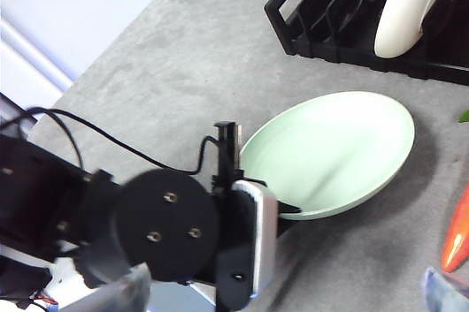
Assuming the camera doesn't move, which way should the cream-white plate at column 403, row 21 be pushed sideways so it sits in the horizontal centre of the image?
left
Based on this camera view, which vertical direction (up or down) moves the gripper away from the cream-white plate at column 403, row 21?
down
